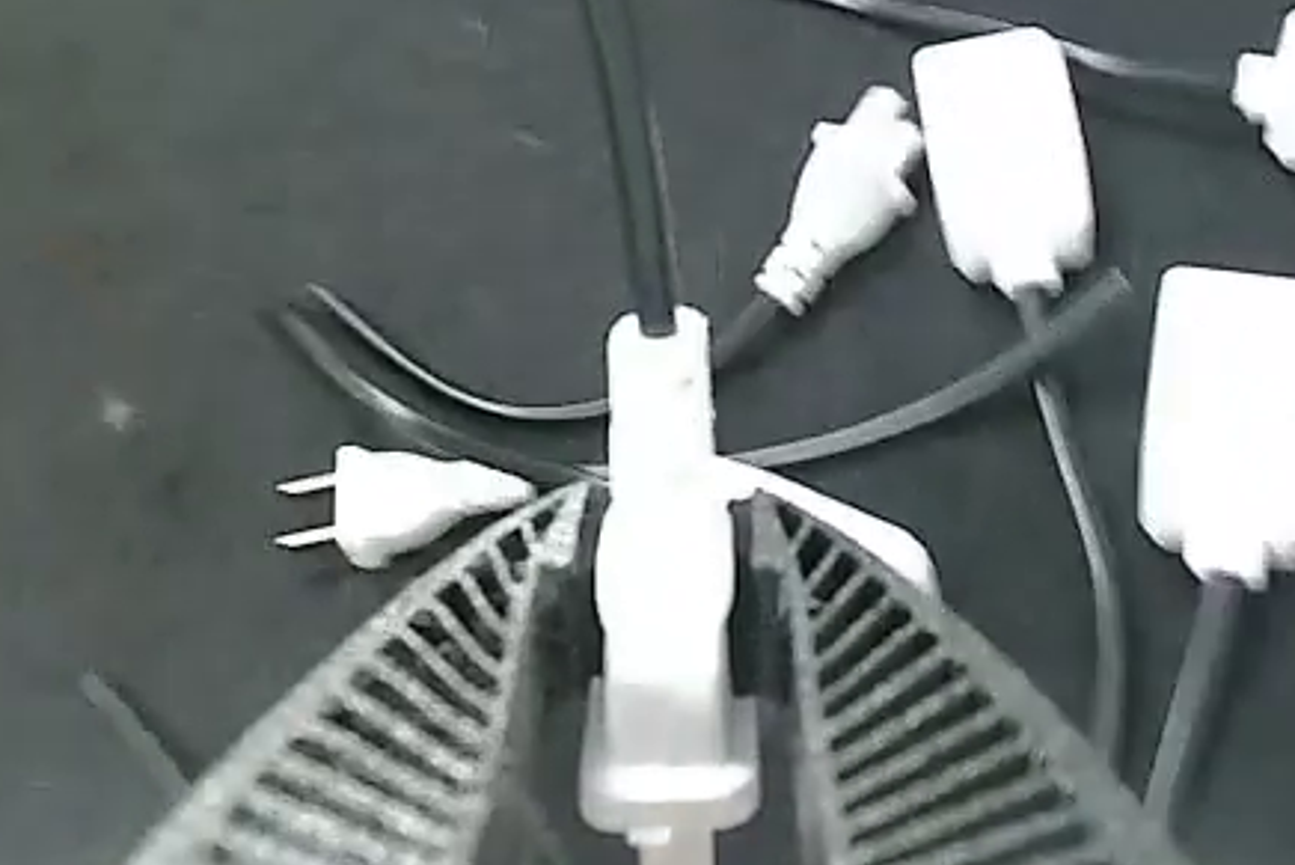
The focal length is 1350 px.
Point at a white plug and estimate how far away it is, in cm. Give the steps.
Position in the image: (396, 500)
Edges: (397, 554), (409, 454)
Size in pixels = √((409 − 397)² + (554 − 454)²) = 101 px
True size ≈ 2.2 cm
Depth = focal length × true size ÷ size in pixels = 1350 × 2.2 ÷ 101 = 29.4 cm
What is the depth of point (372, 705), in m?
0.100
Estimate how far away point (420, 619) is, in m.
0.111
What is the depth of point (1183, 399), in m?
0.244
